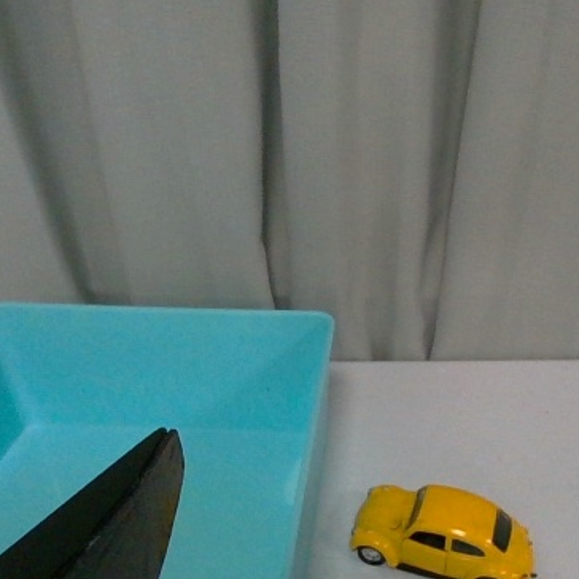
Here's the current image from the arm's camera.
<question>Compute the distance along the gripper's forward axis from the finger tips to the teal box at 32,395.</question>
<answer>approx. 288mm</answer>
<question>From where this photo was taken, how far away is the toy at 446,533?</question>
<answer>approx. 347mm</answer>
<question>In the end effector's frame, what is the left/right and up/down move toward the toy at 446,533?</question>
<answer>right: 33mm; down: 215mm</answer>
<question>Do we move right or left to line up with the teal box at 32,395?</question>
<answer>left</answer>
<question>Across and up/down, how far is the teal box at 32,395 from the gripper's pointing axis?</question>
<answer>left: 255mm; down: 221mm</answer>
